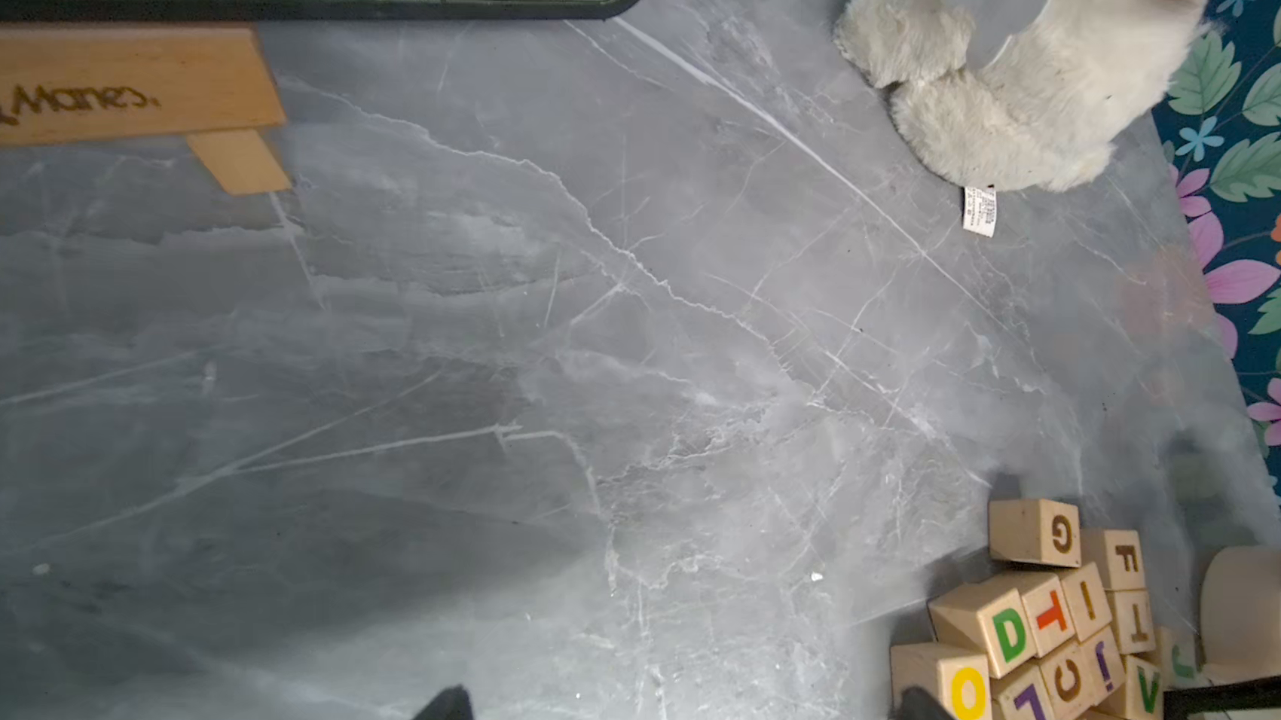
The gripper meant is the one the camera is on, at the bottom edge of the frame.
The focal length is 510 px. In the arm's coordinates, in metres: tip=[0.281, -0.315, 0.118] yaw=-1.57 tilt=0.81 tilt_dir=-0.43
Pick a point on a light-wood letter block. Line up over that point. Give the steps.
Light-wood letter block: pixel (1030, 526)
Going straight down, the gripper lands at: (580, 639)
Error right in the image ≈ 0.221 m
Error up in the image ≈ 0.043 m
Image right, in the arm's axes = (cos(yaw), sin(yaw)) = (cos(-1.57), sin(-1.57)) = (0.001, -1.000)
Image up, in the arm's axes = (-sin(yaw), cos(yaw)) = (1.000, 0.001)
Move = error right · image right + error up · image up = 0.221 · (0.001, -1.000) + 0.043 · (1.000, 0.001) = (0.043, -0.221) m
New position = tip + move = (0.281, -0.315) + (0.043, -0.221) = (0.324, -0.536) m
Distance to move = √(0.043² + (-0.221)²) = 0.225 m
Already lined up (within 0.02 m)? 0.225 ≥ 0.02, so no
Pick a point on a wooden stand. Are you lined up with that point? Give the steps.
Wooden stand: pixel (141, 80)
Going straight down, the gripper lands at: (580, 639)
Error right in the image ≈ -0.123 m
Error up in the image ≈ 0.131 m
Image right, in the arm's axes = (cos(yaw), sin(yaw)) = (cos(-1.57), sin(-1.57)) = (0.001, -1.000)
Image up, in the arm's axes = (-sin(yaw), cos(yaw)) = (1.000, 0.001)
Move = error right · image right + error up · image up = -0.123 · (0.001, -1.000) + 0.131 · (1.000, 0.001) = (0.131, 0.123) m
New position = tip + move = (0.281, -0.315) + (0.131, 0.123) = (0.412, -0.192) m
Distance to move = √(0.131² + 0.123²) = 0.180 m
Lined up (within 0.02 m)? 0.180 ≥ 0.02, so no
